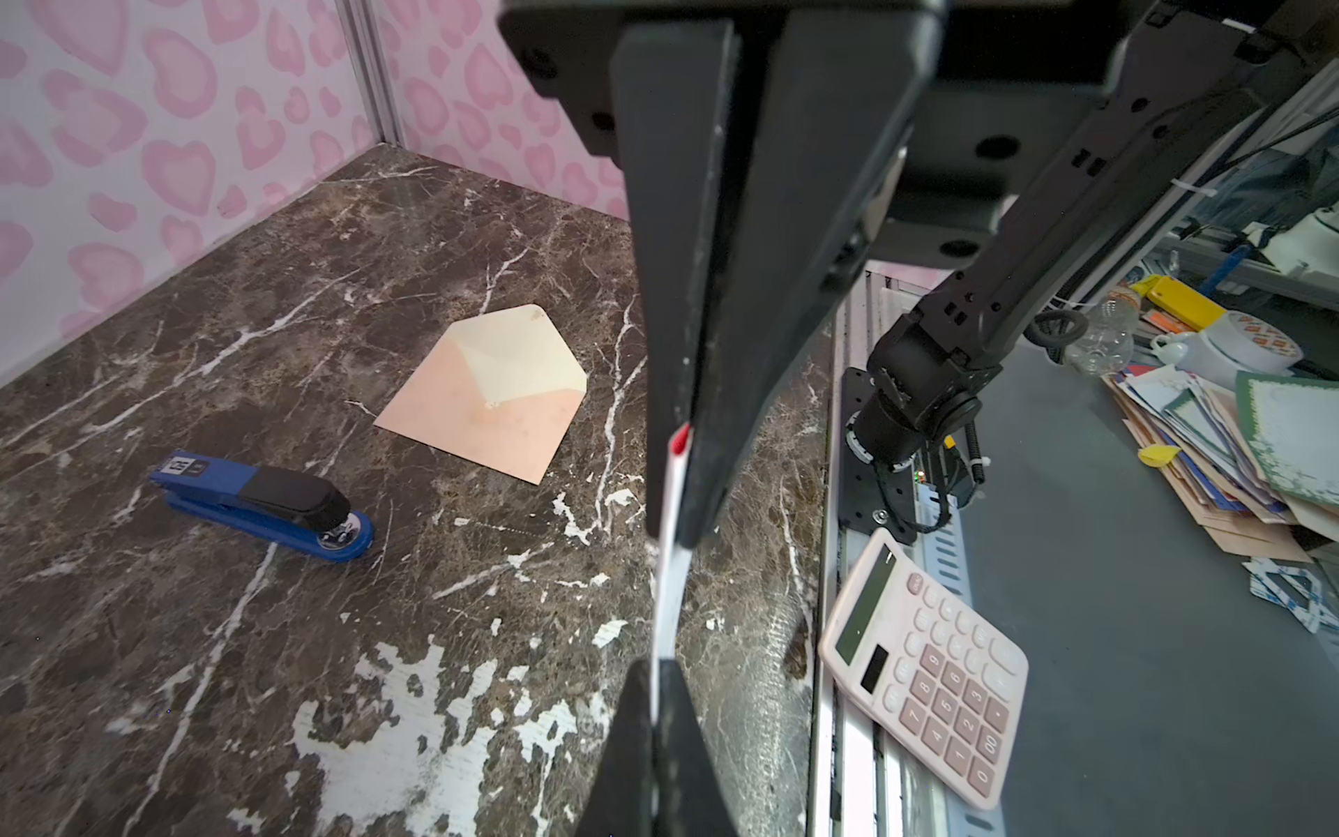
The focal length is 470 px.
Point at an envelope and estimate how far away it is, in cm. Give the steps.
Pixel: (482, 405)
Opposite edges: (430, 351), (569, 423)
Span in the image = √((569 − 430)² + (423 − 351)²) = 157 px
Physical span ≈ 16.2 cm
Distance from the camera = focal length × physical span / span in the image = 470 × 16.2 / 157 = 48.5 cm
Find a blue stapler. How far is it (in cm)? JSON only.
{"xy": [260, 504], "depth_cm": 31.5}
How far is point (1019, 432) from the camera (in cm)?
53.1
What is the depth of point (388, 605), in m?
0.34
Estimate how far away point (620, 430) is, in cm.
45.8
